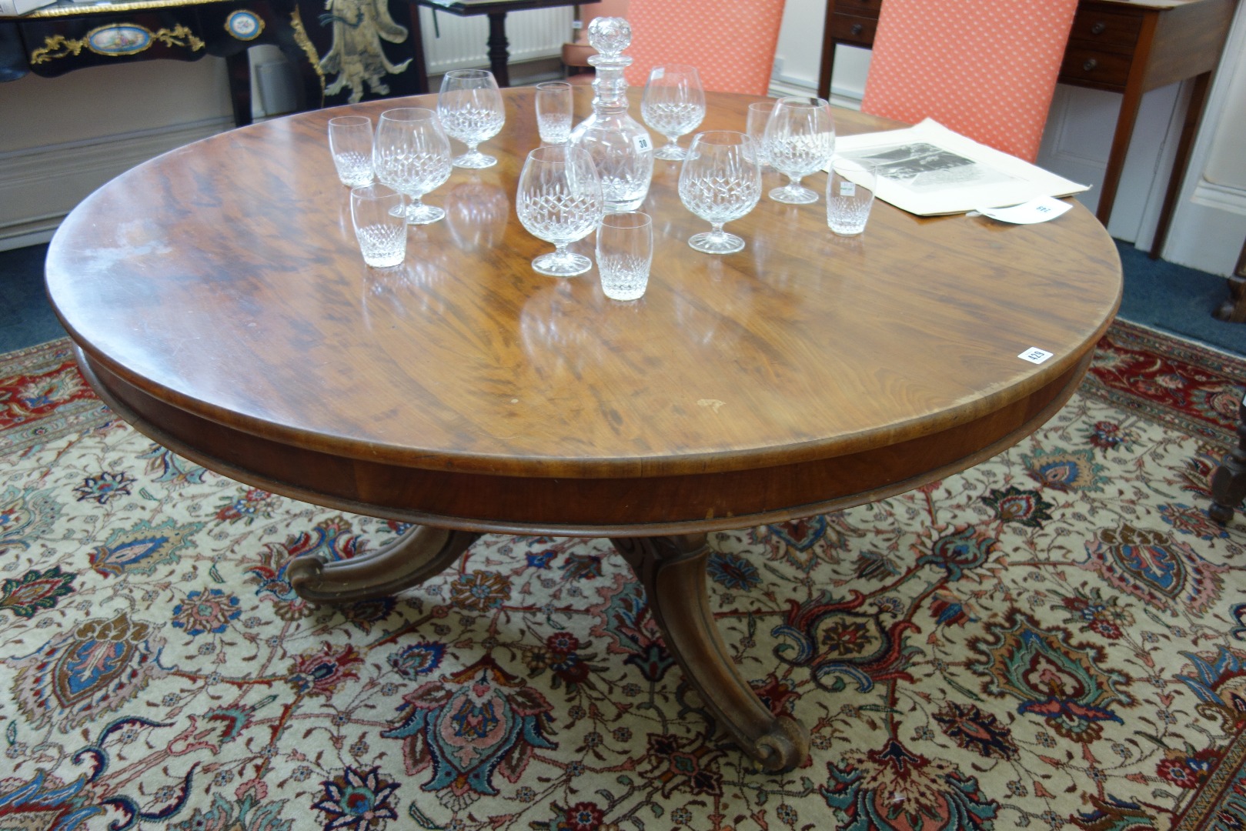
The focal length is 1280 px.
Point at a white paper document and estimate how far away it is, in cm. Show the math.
Position in the image: (950, 171)
Edges: (835, 151), (1087, 188)
Span in the image = sqrt((1087 - 835)^2 + (188 - 151)^2) = 255 px
True span: about 36.8 cm
Distance from the camera = focal length * true span / span in the image = 1280 * 36.8 / 255 = 184.7 cm
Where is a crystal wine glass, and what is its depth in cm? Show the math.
Position in the image: (559, 205)
Edges: (557, 145), (562, 275)
Span in the image = sqrt((562 - 557)^2 + (275 - 145)^2) = 130 px
True span: about 15.5 cm
Distance from the camera = focal length * true span / span in the image = 1280 * 15.5 / 130 = 152.6 cm
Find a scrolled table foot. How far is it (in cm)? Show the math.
Position in the image: (709, 649)
Edges: (644, 539), (781, 769)
Span in the image = sqrt((781 - 644)^2 + (769 - 539)^2) = 268 px
True span: about 36.8 cm
Distance from the camera = focal length * true span / span in the image = 1280 * 36.8 / 268 = 175.8 cm
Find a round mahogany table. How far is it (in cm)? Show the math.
Position in the image: (563, 358)
Edges: (62, 320), (1064, 395)
Span in the image = sqrt((1064 - 62)^2 + (395 - 320)^2) = 1005 px
True span: about 108.7 cm
Distance from the camera = focal length * true span / span in the image = 1280 * 108.7 / 1005 = 138.4 cm
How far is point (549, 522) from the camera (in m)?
1.252
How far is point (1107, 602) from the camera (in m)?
2.037
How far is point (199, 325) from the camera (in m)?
1.387
